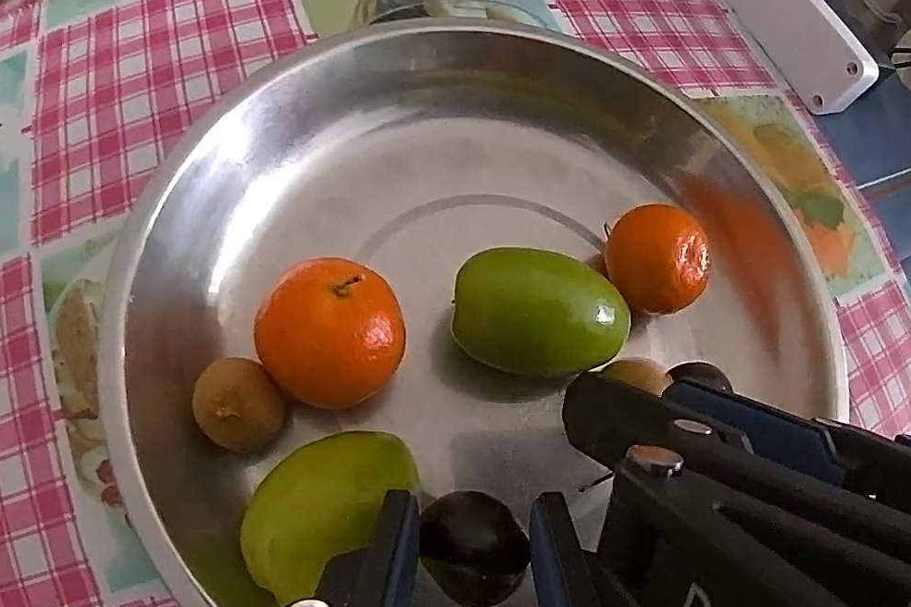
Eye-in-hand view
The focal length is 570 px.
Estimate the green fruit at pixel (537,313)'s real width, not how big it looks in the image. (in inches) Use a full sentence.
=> The width of the green fruit at pixel (537,313) is 1.4 inches.
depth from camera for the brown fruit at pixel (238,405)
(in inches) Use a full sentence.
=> As far as I can tell, the brown fruit at pixel (238,405) is 5.5 inches from the camera.
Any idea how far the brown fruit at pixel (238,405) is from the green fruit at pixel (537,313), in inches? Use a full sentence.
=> The Euclidean distance from the brown fruit at pixel (238,405) to the green fruit at pixel (537,313) measures 3.3 inches.
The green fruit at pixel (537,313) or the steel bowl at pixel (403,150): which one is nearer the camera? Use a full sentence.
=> Between the green fruit at pixel (537,313) and the steel bowl at pixel (403,150), the one closer to the camera is the green fruit.
